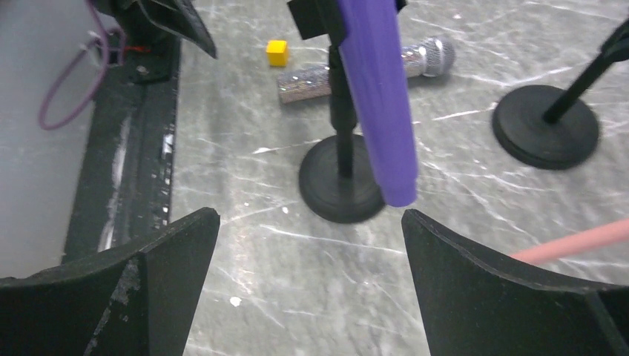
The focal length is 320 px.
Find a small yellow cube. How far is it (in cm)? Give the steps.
Position in the image: (278, 46)
Edges: (277, 40), (277, 66)
Apparent size = 66 - 40 = 26 px
Real size: about 3.5 cm
Distance = focal length * real size / apparent size = 320 * 3.5 / 26 = 43.1 cm
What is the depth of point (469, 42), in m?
0.462
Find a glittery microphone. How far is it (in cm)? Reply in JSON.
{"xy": [429, 57], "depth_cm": 40.1}
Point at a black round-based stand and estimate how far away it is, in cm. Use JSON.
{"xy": [341, 196], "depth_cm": 34.9}
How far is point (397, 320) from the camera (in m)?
0.300
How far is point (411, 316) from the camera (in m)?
0.301
